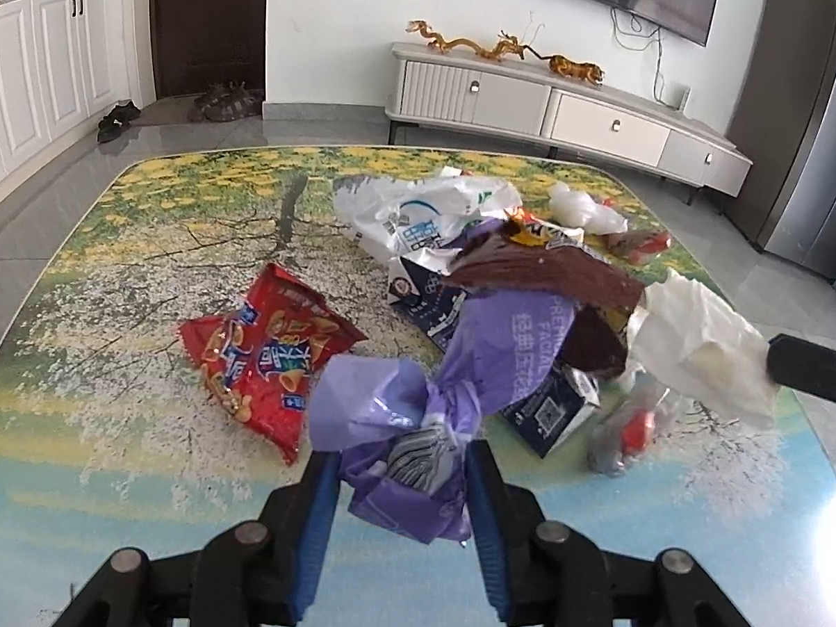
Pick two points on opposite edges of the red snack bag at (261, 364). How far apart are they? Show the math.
True size ~ 6.5 cm
Edge pixels: (224, 409), (320, 293)
Size in pixels = sqrt((320 - 224)**2 + (409 - 293)**2) = 151 px
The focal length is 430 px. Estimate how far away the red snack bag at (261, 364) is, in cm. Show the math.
Distance = focal length * true size / size in pixels = 430 * 6.5 / 151 = 18.5 cm
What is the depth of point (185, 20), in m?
1.801
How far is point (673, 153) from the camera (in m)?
1.550
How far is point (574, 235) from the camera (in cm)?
28.8
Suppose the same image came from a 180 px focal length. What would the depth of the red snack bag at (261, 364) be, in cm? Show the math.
Distance = focal length * true size / size in pixels = 180 * 6.5 / 151 = 7.7 cm
